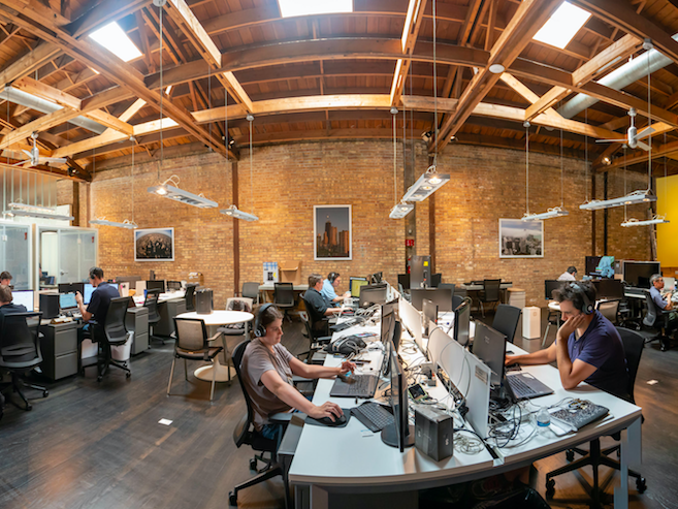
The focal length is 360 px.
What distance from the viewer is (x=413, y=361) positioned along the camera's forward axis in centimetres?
320

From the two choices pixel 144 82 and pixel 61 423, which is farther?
pixel 144 82

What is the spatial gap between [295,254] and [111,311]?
16.0 ft

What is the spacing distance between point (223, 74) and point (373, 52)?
2.69 metres

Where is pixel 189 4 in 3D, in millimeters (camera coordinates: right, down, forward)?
(-1826, -3187, 4976)

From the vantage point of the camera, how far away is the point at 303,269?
10.0m

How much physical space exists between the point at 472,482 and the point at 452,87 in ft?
23.3

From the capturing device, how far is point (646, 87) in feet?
20.7

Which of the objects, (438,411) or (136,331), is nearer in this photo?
(438,411)

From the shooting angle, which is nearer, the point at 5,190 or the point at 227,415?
the point at 227,415

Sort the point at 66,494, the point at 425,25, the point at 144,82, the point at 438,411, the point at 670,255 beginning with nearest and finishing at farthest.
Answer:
the point at 438,411 < the point at 66,494 < the point at 425,25 < the point at 144,82 < the point at 670,255

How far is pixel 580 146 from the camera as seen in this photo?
390 inches

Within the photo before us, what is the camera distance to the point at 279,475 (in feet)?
9.43

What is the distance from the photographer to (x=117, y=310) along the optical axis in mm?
5733

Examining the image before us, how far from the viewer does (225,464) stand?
3213mm

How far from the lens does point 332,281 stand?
6922 millimetres

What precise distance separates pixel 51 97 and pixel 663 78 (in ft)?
37.3

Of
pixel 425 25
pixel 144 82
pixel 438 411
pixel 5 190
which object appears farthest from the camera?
pixel 5 190

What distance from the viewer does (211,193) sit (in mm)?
10779

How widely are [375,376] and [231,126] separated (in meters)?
8.47

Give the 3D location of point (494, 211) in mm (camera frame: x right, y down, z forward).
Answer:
(4469, -1223, 9612)

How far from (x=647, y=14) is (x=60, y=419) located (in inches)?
359

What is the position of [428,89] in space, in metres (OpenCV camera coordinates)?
(1.95, -3.48, 7.37)
